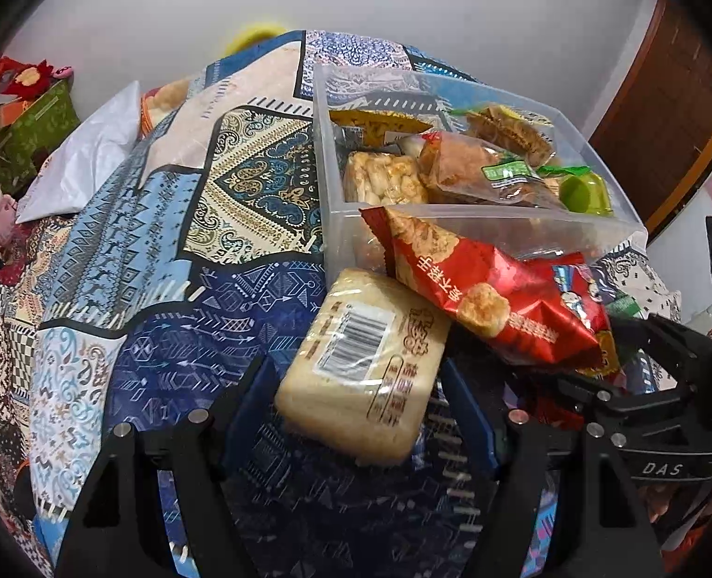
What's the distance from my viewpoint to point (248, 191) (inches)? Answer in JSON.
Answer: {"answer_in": 8.2}
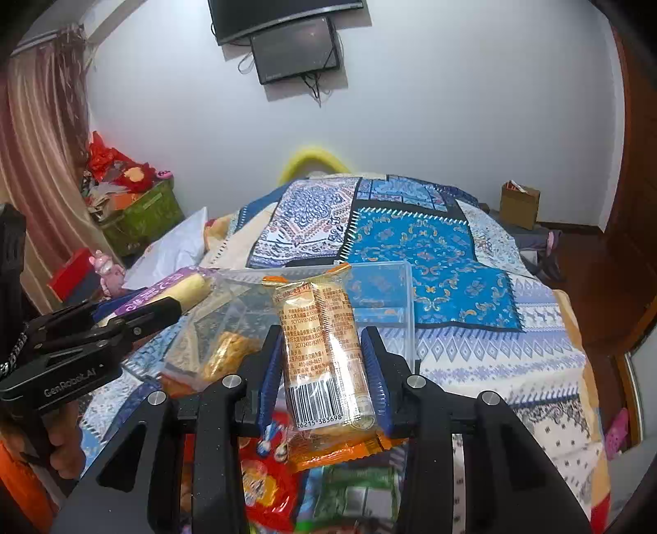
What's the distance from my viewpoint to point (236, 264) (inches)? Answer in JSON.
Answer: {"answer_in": 17.3}
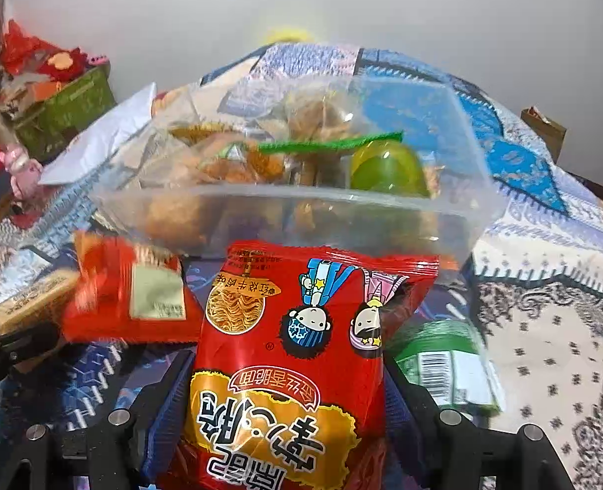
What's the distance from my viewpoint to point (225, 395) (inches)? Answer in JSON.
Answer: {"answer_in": 3.4}
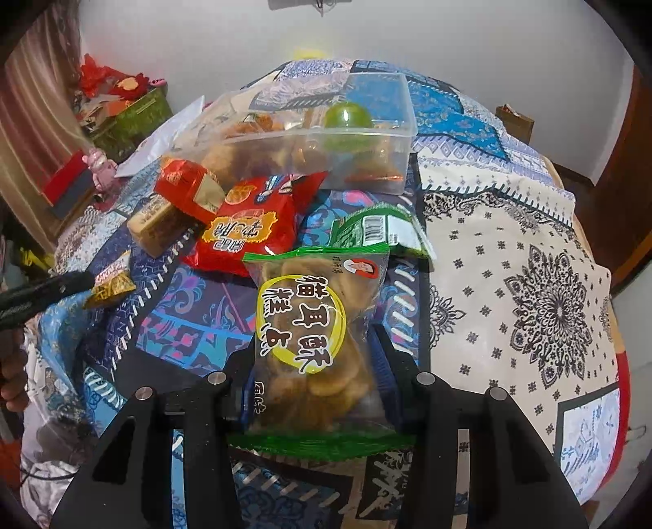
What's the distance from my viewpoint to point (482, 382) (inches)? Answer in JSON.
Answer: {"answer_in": 4.2}
